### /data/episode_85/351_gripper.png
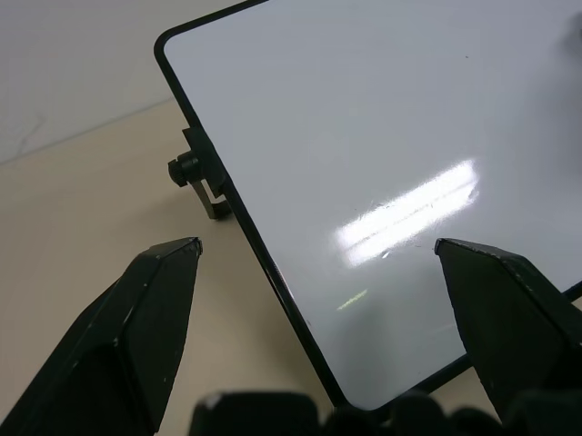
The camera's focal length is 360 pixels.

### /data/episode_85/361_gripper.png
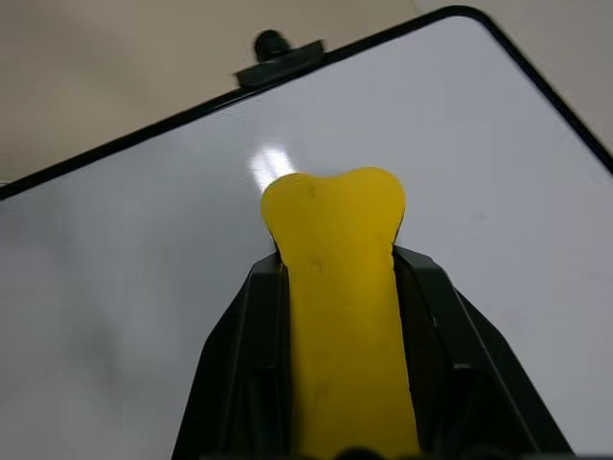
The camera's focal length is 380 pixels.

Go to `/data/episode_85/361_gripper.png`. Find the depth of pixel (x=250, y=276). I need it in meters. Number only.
0.083
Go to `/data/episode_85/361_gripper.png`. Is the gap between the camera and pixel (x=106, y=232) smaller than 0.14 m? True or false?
True.
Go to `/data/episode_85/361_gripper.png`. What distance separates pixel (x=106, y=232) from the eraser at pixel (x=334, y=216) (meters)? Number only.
0.067
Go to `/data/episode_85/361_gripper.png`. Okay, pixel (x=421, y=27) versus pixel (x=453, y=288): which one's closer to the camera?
pixel (x=453, y=288)
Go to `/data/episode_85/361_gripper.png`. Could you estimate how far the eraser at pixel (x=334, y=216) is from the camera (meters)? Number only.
0.091
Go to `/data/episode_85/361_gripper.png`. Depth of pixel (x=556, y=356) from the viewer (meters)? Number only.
0.096
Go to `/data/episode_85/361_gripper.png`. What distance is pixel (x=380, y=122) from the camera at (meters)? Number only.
0.119
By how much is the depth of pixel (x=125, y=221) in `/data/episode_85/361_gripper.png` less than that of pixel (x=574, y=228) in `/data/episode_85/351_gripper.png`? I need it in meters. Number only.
0.032
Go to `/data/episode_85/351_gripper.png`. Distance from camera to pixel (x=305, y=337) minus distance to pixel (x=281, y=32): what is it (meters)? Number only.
-0.042
